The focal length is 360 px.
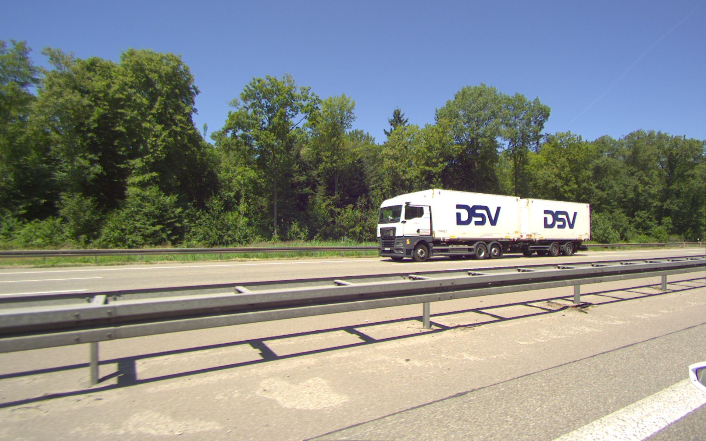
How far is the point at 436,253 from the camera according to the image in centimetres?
2080

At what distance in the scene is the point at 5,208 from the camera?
30.3 m

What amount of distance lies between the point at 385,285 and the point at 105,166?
44086mm

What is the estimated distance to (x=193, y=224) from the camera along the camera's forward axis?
3636 centimetres

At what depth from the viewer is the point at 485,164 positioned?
6241 cm

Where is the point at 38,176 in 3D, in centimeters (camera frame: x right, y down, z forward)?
(-2926, -413, 3335)

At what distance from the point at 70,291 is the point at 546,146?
80.4 m

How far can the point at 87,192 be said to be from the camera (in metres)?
37.2

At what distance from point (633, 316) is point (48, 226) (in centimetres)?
3930

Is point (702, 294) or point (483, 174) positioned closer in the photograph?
point (702, 294)

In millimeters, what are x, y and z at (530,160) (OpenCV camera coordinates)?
(37739, -13110, 78283)

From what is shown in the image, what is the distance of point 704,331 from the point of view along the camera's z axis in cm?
532

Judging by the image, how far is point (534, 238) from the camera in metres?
26.4

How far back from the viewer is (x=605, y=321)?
5738 millimetres

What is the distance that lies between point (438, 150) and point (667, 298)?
51540 millimetres

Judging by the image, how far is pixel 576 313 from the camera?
626cm

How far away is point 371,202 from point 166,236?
33226mm

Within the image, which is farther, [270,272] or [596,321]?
[270,272]

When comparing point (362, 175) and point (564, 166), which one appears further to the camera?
point (564, 166)

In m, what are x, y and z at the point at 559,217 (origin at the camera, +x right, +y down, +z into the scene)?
(15.19, -0.38, 27.01)

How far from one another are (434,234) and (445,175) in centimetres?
4711

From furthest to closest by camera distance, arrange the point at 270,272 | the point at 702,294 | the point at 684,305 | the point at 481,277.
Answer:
the point at 270,272 → the point at 702,294 → the point at 684,305 → the point at 481,277

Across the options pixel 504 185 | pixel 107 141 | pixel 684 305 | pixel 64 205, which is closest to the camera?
pixel 684 305
